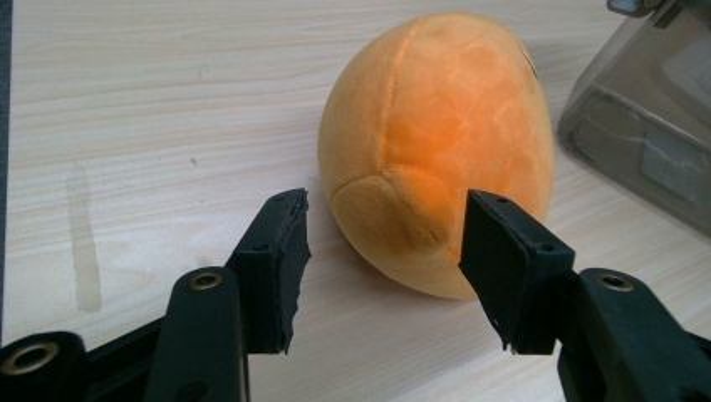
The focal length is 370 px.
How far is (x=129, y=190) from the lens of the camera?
201 mm

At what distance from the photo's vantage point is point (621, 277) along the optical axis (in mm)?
68

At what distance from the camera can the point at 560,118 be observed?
0.313 meters

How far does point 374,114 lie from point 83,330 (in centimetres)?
16.0

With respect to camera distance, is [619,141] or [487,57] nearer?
[487,57]

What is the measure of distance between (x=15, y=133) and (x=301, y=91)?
0.561 ft

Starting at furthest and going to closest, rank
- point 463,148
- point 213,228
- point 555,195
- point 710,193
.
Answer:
point 710,193, point 555,195, point 213,228, point 463,148

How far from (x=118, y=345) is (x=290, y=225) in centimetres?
4.0

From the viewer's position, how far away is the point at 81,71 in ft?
0.779

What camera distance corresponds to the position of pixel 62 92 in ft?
0.738

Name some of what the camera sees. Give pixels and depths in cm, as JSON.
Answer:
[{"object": "plush", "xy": [440, 141], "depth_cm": 12.8}]

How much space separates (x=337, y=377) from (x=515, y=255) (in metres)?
0.129

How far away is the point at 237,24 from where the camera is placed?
0.296 meters

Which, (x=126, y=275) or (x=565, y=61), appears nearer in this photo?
(x=126, y=275)

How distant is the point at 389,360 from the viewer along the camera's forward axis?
0.184 meters

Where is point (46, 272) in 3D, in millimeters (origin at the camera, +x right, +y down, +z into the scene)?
(-146, 34, 171)

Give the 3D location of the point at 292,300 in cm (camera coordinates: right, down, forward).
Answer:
(-1.5, 2.4, 8.6)

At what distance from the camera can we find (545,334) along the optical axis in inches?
3.03
